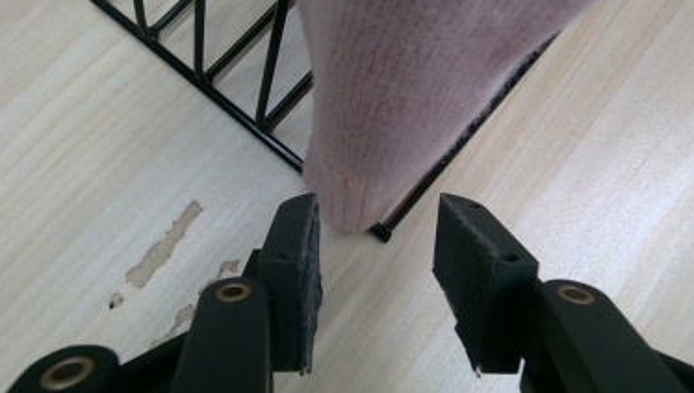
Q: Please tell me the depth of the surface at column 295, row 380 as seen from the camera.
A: 0.145 metres
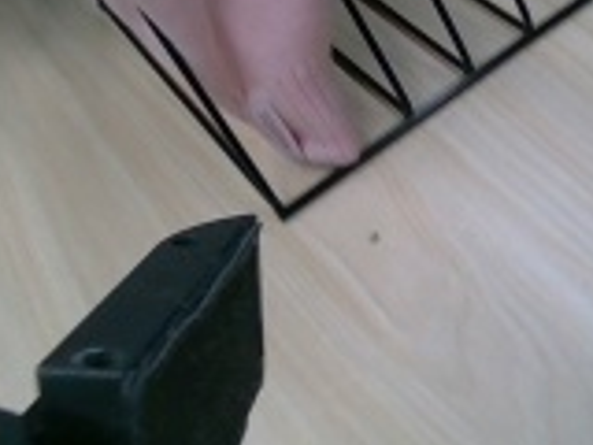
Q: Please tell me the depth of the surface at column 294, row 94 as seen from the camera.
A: 0.291 metres
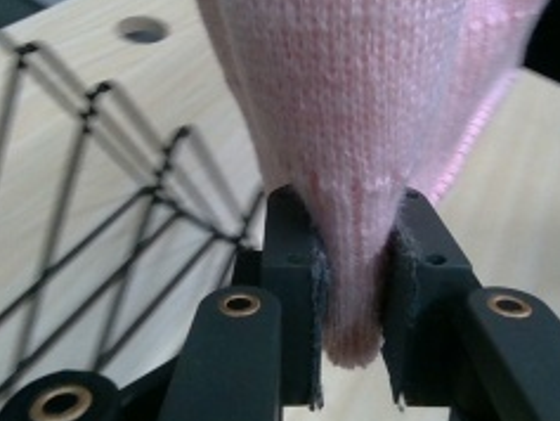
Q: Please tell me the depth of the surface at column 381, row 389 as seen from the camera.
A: 0.312 metres
